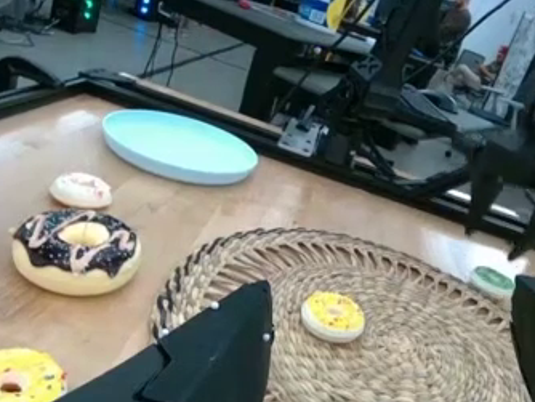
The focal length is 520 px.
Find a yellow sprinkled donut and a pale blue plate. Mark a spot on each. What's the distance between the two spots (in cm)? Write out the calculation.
Yellow sprinkled donut: pixel (13, 378), depth ≈ 25.6 cm
Pale blue plate: pixel (173, 146), depth ≈ 62.3 cm
Gap in the image plane ≈ 15.9 cm
Depth gap = 62.3 − 25.6 = 36.7 cm
Straight-line distance = √(gap in the image plane² + depth gap²) = √(15.9² + 36.7²) = 40.0 cm
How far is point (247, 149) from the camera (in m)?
0.692
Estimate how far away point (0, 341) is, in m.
0.297
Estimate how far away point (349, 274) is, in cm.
50.3
